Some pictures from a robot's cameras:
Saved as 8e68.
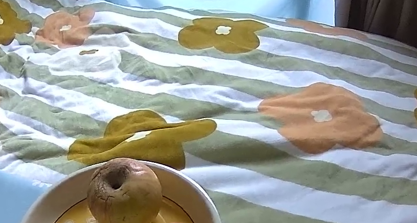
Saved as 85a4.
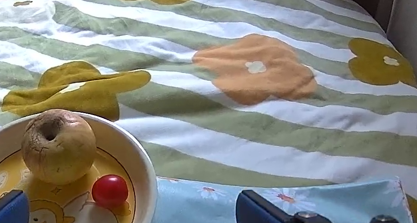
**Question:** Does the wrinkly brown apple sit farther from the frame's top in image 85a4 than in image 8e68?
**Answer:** no

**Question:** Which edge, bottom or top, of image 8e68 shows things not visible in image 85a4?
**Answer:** top

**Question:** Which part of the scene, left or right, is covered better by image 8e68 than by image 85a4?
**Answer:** left

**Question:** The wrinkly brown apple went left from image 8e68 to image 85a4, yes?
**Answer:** yes

